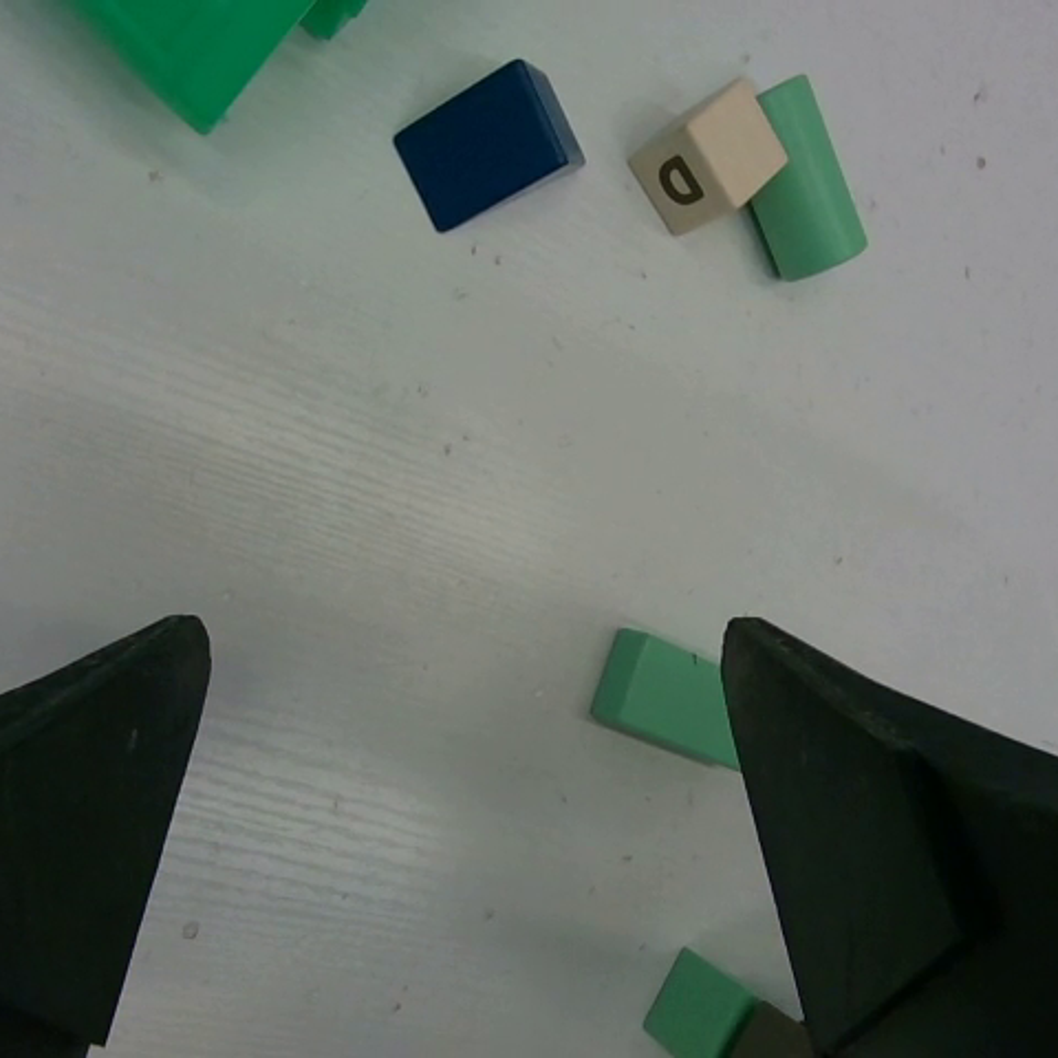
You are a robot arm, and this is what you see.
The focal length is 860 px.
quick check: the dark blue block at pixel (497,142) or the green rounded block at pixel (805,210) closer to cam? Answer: The dark blue block.
